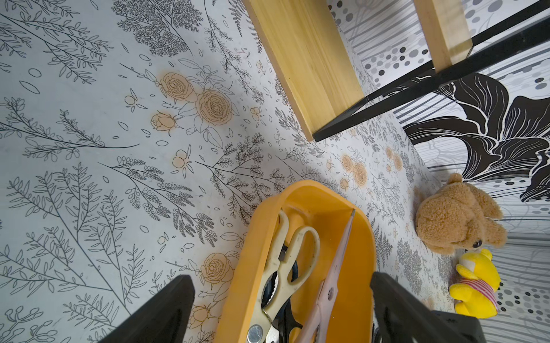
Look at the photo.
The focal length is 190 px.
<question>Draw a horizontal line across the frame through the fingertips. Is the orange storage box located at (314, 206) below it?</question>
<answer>No.</answer>
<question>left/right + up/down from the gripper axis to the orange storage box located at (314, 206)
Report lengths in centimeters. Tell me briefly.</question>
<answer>It's 4.7 cm to the right and 6.2 cm down.</answer>
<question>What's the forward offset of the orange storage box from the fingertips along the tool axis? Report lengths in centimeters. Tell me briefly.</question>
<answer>Approximately 14.3 cm.</answer>
